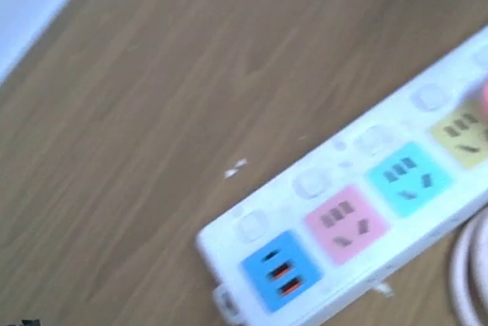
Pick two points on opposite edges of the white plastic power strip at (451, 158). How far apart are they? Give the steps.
True size ~ 8.0 cm
Endpoints: (401, 88), (484, 204)
Size in the image = sqrt((484 - 401)**2 + (204 - 88)**2) = 143 px
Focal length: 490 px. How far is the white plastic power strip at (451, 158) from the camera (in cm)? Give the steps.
Distance from the camera = focal length * true size / size in the image = 490 * 8.0 / 143 = 27.4 cm
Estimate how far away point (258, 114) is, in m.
0.342
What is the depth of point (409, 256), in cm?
25.6
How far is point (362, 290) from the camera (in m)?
0.258
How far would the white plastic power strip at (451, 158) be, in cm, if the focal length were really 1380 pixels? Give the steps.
Distance from the camera = focal length * true size / size in the image = 1380 * 8.0 / 143 = 77.2 cm
